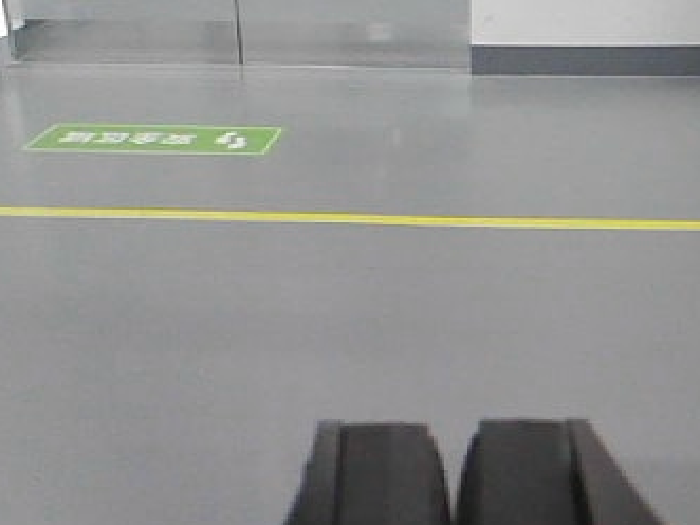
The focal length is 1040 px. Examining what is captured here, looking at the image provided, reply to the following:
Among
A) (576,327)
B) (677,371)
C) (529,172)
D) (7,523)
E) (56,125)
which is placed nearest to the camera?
(7,523)

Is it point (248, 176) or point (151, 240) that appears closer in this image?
point (151, 240)

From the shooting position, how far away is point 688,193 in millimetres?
2641

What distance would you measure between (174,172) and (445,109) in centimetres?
95.4

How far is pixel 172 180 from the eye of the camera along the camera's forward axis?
292.2cm

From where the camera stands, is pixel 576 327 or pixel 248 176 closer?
pixel 576 327

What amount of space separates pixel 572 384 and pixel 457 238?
0.687 meters

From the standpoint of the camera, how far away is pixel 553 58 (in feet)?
12.304

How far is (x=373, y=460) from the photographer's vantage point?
0.409 ft

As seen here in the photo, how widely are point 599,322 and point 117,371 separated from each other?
0.921 m

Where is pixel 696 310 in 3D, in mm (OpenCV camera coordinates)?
(701, 97, 2075)

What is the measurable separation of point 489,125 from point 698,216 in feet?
2.970

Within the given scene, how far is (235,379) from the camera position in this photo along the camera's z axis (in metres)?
1.938

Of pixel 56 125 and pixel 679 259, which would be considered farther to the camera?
pixel 56 125

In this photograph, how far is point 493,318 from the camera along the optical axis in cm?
208.8

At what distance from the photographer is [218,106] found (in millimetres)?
3565

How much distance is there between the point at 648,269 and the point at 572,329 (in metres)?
0.333

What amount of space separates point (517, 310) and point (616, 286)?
0.236 metres

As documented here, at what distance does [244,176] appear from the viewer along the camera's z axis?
2911mm

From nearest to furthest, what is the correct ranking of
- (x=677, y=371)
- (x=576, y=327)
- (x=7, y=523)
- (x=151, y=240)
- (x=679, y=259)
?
(x=7, y=523) < (x=677, y=371) < (x=576, y=327) < (x=679, y=259) < (x=151, y=240)

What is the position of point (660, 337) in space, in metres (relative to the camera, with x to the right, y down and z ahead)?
(0.597, 0.145, 1.979)

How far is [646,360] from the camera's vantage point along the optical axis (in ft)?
6.268

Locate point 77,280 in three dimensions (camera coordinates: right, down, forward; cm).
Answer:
(-58.9, 3.7, 236.0)
